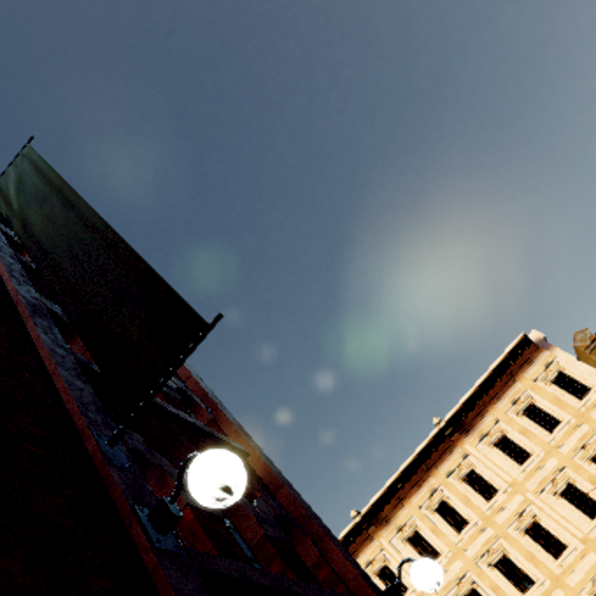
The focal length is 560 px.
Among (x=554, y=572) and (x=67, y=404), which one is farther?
(x=554, y=572)

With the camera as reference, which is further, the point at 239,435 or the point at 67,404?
the point at 239,435

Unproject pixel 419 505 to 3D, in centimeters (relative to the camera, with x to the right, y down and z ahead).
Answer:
(479, 818, 2087)

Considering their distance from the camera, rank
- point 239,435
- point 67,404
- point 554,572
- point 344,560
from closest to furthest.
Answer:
point 67,404 → point 344,560 → point 239,435 → point 554,572

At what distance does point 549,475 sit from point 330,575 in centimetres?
1677

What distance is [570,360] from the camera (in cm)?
2119

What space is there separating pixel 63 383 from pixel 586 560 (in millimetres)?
18825

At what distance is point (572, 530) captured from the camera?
1759 centimetres

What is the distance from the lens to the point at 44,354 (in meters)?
4.22

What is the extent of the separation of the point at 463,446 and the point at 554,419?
3.44m

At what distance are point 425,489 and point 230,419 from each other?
1642cm

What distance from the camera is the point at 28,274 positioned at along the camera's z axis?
676cm

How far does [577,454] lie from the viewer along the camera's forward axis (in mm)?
19071

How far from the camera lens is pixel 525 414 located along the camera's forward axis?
20.9m

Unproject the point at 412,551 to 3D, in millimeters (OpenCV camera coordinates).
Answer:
(4420, 9726, 20095)

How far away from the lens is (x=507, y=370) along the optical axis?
2197cm

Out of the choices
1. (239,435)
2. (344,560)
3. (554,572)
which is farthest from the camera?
(554,572)

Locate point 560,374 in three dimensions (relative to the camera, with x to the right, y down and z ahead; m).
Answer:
(9.98, 3.00, 21.11)

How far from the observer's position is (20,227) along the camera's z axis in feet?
19.9

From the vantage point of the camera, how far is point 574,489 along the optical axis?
18.5 metres

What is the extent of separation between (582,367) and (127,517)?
843 inches

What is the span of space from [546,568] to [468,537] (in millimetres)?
2778
